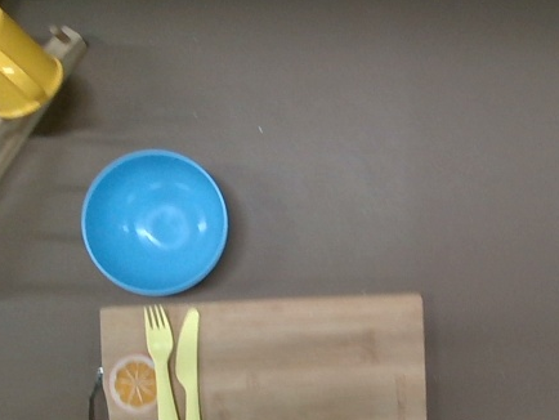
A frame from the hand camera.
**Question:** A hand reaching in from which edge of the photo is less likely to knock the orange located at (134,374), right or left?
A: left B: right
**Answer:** B

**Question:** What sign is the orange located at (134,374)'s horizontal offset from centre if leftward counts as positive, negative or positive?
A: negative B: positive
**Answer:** B

